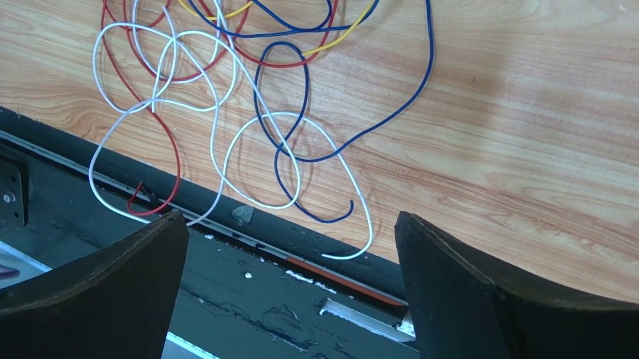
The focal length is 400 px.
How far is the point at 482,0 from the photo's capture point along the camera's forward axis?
0.209 metres

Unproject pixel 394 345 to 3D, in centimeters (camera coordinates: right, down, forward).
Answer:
(5.3, 11.8, 29.1)

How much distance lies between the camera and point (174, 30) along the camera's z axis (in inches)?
10.46

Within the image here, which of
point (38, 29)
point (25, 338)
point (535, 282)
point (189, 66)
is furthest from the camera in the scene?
point (38, 29)

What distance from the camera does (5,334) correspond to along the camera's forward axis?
54mm

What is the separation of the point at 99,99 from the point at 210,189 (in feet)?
0.391

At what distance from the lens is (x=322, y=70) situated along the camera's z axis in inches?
9.72

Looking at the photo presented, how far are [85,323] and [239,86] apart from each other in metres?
0.214

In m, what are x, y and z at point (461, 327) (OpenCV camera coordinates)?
(0.032, 0.033, 0.093)

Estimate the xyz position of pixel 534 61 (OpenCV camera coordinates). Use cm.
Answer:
(10.9, -6.0, 21.1)

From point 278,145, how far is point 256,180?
34 mm

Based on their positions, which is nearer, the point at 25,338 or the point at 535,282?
the point at 25,338

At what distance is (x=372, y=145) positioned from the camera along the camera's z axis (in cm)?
25.2

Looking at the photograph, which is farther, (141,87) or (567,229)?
(141,87)

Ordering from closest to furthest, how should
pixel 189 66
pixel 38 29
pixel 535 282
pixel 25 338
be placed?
1. pixel 25 338
2. pixel 535 282
3. pixel 189 66
4. pixel 38 29

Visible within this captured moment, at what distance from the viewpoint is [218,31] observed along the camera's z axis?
257 mm

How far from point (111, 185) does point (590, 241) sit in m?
0.356

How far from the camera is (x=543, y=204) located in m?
0.231

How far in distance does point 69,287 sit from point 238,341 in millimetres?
286

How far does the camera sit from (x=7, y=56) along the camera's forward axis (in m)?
0.331

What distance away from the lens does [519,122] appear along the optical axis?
222 millimetres

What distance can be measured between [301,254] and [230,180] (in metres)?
0.081

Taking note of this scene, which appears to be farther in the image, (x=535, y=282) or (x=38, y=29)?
(x=38, y=29)
